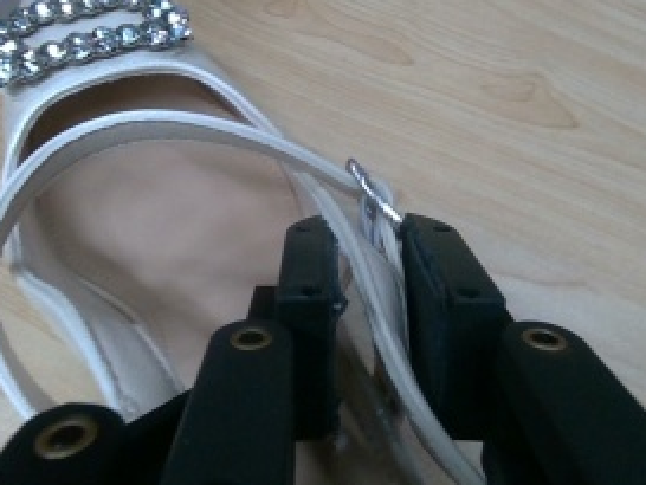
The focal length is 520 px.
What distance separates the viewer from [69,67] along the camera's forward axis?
13.2cm

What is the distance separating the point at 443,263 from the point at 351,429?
0.214 feet

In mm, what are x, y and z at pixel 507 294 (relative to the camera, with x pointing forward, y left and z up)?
(166, -59, -17)

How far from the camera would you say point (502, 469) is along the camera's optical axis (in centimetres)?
7.1

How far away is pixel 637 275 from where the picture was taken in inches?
6.77

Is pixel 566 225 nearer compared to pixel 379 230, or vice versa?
pixel 379 230

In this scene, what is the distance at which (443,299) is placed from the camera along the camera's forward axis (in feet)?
0.26

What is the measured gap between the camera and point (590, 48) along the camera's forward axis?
0.696 ft

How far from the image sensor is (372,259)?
112 millimetres

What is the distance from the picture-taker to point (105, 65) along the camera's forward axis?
13.4cm

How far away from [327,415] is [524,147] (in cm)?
14.6

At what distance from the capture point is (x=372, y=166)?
0.595 feet

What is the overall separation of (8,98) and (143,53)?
3.5 centimetres

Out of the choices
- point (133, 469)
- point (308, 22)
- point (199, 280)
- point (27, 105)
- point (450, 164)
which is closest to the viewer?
point (133, 469)

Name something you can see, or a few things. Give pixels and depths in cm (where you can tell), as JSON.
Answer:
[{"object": "thin white strap", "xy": [171, 131]}, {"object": "small metal buckle", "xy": [372, 192], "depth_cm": 13.0}]

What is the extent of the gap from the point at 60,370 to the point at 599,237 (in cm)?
17.5

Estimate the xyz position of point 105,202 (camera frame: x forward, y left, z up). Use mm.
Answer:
(165, 70, 13)

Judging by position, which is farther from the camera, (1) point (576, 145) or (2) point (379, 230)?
(1) point (576, 145)
